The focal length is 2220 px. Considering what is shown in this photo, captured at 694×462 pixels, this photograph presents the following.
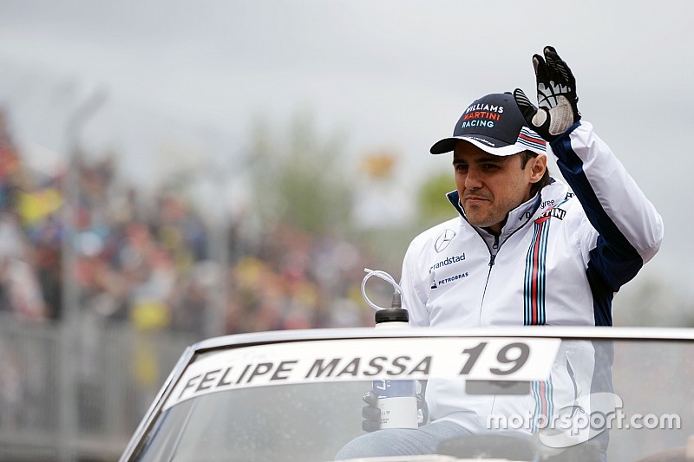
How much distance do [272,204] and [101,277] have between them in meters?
52.7

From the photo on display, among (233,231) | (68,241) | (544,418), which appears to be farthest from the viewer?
(233,231)

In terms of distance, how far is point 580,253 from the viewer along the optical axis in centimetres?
775

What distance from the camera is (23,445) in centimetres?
1809

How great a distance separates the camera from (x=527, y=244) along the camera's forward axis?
26.1ft

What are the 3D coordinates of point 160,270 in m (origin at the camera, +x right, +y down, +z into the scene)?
(-1.81, 0.39, 21.64)

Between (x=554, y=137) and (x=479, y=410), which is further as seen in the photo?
(x=554, y=137)

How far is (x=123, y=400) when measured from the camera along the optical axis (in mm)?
20266

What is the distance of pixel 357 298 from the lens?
3017 cm

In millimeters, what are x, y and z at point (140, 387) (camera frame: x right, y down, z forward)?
(-1928, 1455, 20687)

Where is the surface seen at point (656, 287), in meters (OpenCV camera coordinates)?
(5.63, 1.03, 40.41)

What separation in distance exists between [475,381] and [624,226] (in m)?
2.31

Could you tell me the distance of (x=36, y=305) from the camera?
61.7ft

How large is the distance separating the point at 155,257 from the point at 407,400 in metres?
16.2

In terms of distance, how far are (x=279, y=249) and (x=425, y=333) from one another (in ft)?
77.9

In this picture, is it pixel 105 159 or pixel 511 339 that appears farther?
pixel 105 159

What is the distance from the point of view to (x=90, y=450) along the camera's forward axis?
19234 millimetres

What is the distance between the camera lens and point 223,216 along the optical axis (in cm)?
2380

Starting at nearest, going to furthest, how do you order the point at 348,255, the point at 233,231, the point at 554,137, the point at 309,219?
the point at 554,137, the point at 233,231, the point at 348,255, the point at 309,219

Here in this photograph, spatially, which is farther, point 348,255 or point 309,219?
point 309,219

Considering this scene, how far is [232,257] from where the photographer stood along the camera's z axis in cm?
2455

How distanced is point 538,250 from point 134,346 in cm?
1310

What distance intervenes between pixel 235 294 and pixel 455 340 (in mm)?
19578
